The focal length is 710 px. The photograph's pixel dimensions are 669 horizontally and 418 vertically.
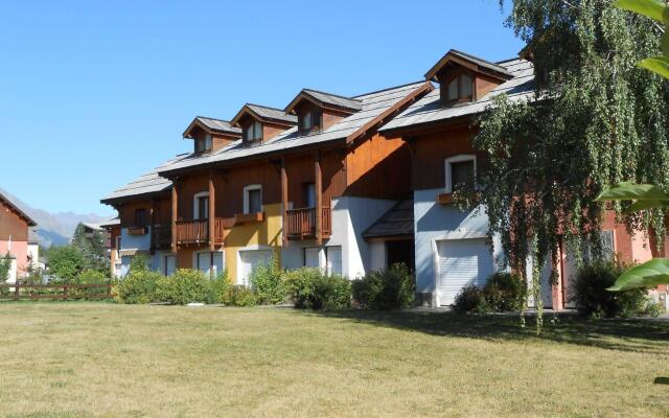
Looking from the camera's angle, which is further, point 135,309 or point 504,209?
point 135,309

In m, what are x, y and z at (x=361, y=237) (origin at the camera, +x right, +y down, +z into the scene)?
(1.00, 1.08, 26.50)

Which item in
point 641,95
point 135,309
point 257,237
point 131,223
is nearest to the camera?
point 641,95

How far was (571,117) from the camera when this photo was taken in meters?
13.0

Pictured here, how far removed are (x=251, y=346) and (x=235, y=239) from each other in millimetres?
17576

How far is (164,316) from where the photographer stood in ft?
70.3

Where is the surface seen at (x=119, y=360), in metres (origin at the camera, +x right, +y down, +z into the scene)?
(-3.55, 2.49, 11.67)

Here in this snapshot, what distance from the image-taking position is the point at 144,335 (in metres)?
15.4

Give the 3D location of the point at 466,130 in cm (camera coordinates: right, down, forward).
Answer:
(425, -253, 2270)

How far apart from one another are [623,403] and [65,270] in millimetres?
43804

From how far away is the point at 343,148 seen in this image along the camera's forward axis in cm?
2634

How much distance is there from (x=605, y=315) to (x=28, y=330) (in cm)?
1423

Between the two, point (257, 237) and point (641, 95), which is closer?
point (641, 95)

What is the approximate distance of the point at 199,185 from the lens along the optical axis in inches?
1293

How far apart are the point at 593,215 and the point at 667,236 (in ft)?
24.8

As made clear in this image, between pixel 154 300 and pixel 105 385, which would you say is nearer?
pixel 105 385

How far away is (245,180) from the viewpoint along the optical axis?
101 ft

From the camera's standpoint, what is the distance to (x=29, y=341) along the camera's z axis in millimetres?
14477

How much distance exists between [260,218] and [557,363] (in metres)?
19.4

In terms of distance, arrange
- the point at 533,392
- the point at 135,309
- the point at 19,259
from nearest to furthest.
the point at 533,392, the point at 135,309, the point at 19,259

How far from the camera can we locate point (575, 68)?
13148 millimetres

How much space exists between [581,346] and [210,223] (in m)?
20.7

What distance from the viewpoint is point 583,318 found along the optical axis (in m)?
17.9
